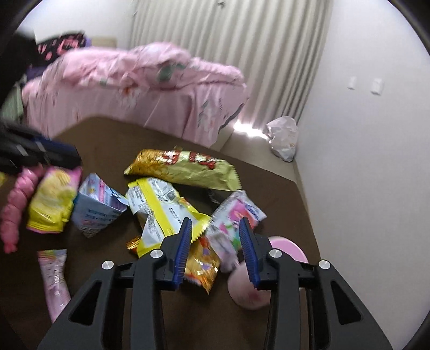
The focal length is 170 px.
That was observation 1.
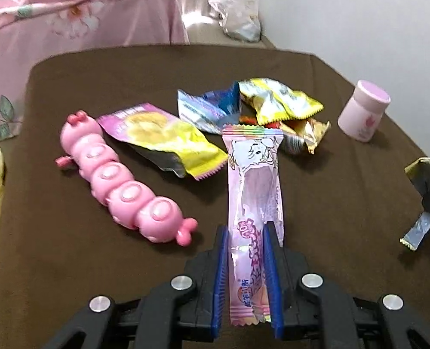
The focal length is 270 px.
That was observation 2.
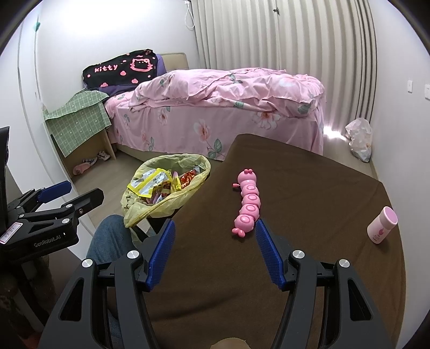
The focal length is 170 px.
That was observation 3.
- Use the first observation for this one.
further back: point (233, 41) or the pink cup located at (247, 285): point (233, 41)
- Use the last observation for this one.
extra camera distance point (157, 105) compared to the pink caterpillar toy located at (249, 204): 23.0 inches
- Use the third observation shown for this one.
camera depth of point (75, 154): 53.8 inches
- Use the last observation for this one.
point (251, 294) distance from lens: 7.1 inches
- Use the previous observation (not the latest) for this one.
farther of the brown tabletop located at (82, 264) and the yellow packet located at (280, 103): the yellow packet
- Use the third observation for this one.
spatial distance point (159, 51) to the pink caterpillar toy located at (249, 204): 101.4 inches
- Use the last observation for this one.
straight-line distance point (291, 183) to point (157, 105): 33.4 inches
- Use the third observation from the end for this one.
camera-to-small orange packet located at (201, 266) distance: 5.2 inches
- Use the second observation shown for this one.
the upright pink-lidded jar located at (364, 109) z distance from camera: 11.1 inches
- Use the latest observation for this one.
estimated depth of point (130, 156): 61.7 inches
